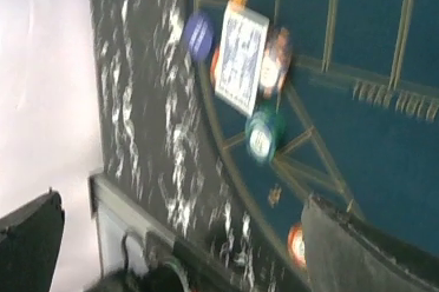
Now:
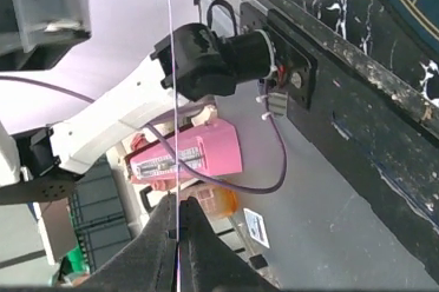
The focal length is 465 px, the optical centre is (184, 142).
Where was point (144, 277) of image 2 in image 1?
on the gripper
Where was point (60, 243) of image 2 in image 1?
out of view
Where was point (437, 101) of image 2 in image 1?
out of view
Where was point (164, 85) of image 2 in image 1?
out of view
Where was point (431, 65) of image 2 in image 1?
out of view
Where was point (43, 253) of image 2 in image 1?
out of view
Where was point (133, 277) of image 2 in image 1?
on the gripper
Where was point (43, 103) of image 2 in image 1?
out of view
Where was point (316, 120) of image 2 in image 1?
out of view
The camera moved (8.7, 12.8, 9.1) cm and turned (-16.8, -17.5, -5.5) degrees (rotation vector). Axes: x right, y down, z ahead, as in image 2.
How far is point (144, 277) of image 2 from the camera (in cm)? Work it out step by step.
Match in image 1: it moves with the camera, so can't triangulate
Depth ~ 8.1 cm
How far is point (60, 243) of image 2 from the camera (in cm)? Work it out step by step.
Match in image 1: out of view, so can't triangulate
Depth ~ 114.0 cm
